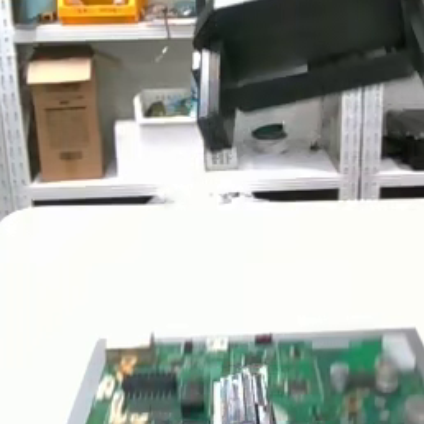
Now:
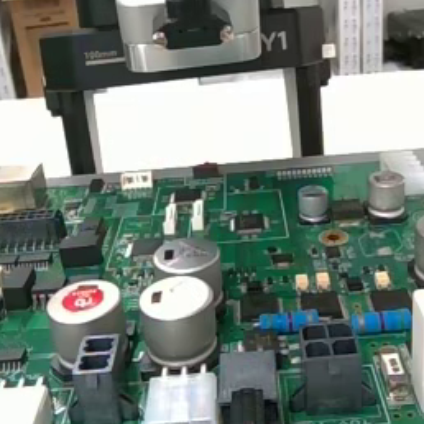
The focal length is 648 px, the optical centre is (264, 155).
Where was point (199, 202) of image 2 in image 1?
[264, 368]
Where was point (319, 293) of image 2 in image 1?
out of view
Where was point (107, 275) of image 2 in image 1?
hidden
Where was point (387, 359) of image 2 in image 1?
out of view
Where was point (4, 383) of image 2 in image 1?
out of view
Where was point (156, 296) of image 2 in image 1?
out of view
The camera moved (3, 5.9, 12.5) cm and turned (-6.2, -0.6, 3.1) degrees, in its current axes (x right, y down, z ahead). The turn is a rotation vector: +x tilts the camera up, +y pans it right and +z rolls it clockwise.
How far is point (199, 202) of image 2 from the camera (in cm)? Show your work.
In image 1: (264, 368)
Lens distortion: small
With the camera's turn undone = (264, 368) rotated by (6.2, 0.6, -3.1) degrees = (280, 292)
Shift in y = 292 - 202 = 90 px
Pixels from centre = 292 - 155 = 137 px
Depth = (focal length × move down - pixels from centre × move ahead) / shift = (648 × 5.9 - 137 × 12.5) / 90 = (3823.2 - 1712.5) / 90 = 2110.7 / 90 = 23.5 cm
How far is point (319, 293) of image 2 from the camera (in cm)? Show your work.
In image 1: out of view, so can't triangulate
Estimated depth ≈ 17.9 cm
